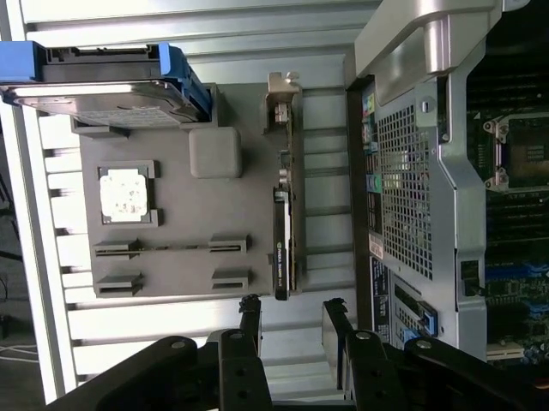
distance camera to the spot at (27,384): 1.258 m
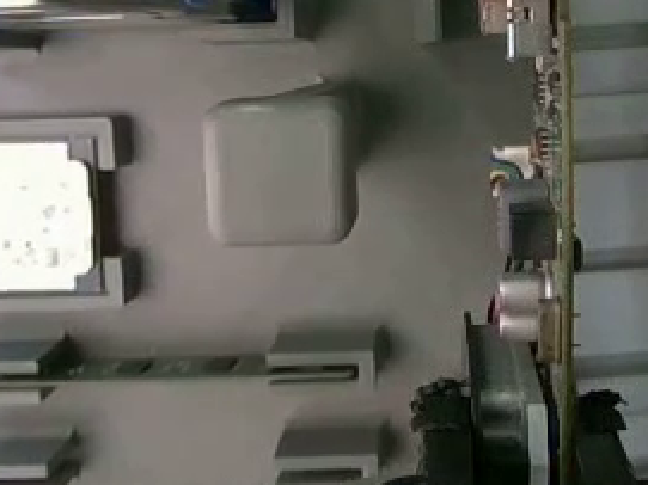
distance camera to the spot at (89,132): 0.325 m
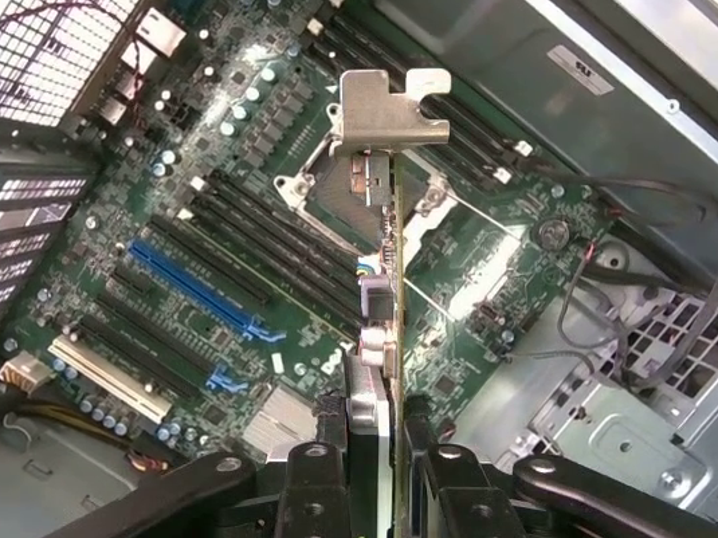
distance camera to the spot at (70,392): 0.346 m
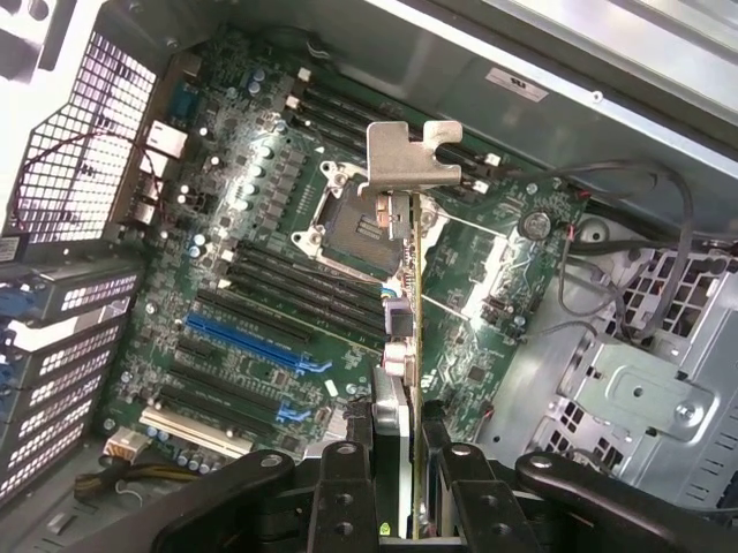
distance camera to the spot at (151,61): 0.268 m
